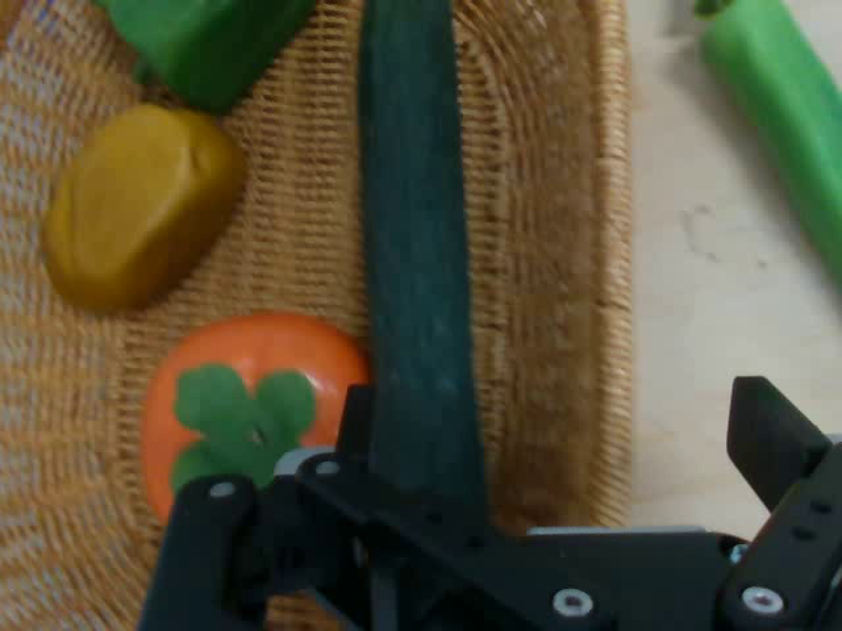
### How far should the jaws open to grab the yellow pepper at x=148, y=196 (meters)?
About 0.058 meters.

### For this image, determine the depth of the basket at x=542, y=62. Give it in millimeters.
About 303 millimeters.

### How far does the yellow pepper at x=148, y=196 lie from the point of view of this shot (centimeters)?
About 28.9 centimeters.

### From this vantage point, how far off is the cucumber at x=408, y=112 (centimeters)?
About 28.4 centimeters.

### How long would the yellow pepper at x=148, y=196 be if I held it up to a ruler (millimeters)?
About 86 millimeters.

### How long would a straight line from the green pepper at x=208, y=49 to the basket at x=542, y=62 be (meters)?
About 0.125 meters.

